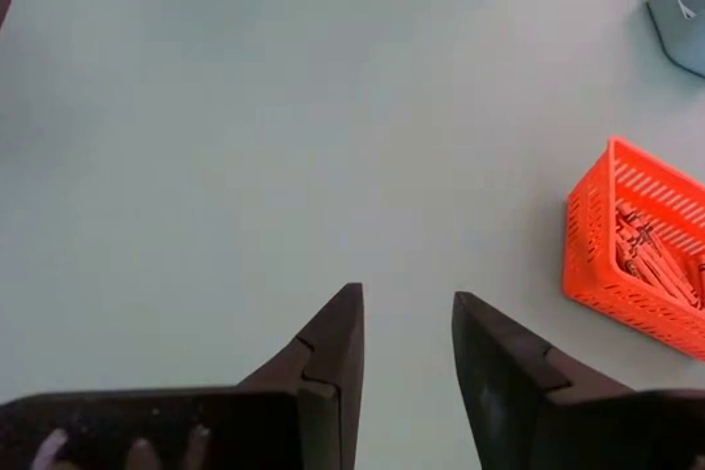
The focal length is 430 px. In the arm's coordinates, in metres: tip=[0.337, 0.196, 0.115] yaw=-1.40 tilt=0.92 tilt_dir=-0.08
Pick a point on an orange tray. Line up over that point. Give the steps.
Orange tray: at (701, 222)
Spot straight below the gripper: (319, 389)
Offset right in the image: about 0.274 m
Offset up in the image: about 0.129 m
Image right, in the arm's axes = (cos(yaw), sin(yaw)) = (cos(-1.40), sin(-1.40)) = (0.170, -0.985)
Image up, in the arm's axes = (-sin(yaw), cos(yaw)) = (0.985, 0.170)
Move = offset right * image right + offset up * image up = 0.274 * (0.170, -0.985) + 0.129 * (0.985, 0.170) = (0.174, -0.248) m
Goal = tip + move = (0.337, 0.196) + (0.174, -0.248) = (0.511, -0.052) m
Distance to move = sqrt(0.174^2 + (-0.248)^2) = 0.303 m
Lined up before moving (within 0.02 m)? 0.303 >= 0.02, so no
